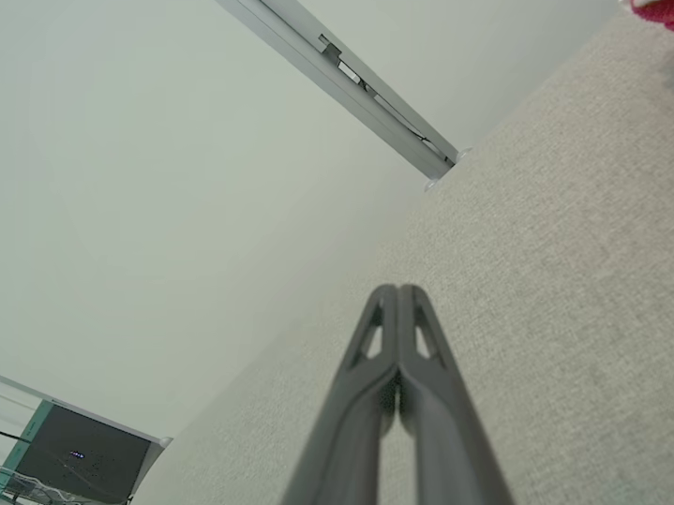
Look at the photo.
Is it more than 940 mm from the camera to the surface at (296, 401)? -> no
Is it more than 300 mm from the camera to the surface at (549, 401)? -> no
Is it more than 1000 mm from the camera to the surface at (124, 49)? -> no
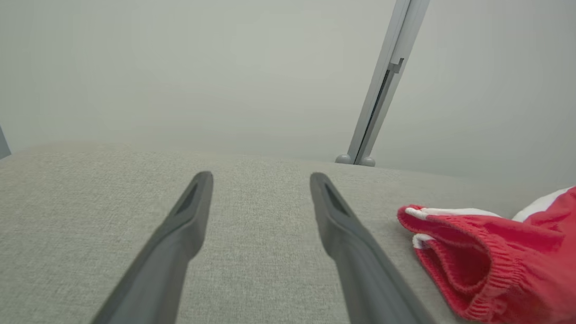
Is it more than 400 mm from the camera to the surface at (486, 225)? -> no
Is it more than 140 mm from the camera to the surface at (425, 220)? -> yes
Is it more than 400 mm from the camera to the surface at (26, 95)? -> yes
